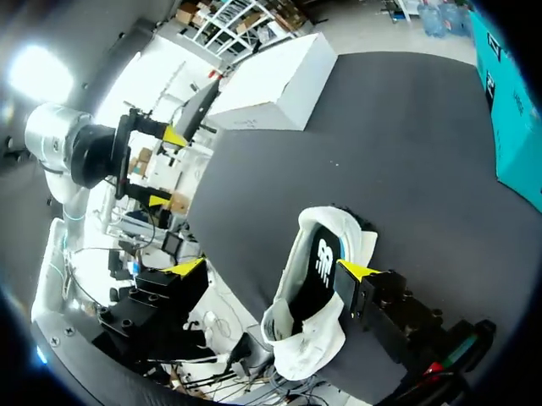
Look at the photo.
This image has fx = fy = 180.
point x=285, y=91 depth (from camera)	30.8cm
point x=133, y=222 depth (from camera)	153.3cm
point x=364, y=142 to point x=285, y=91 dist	17.9cm
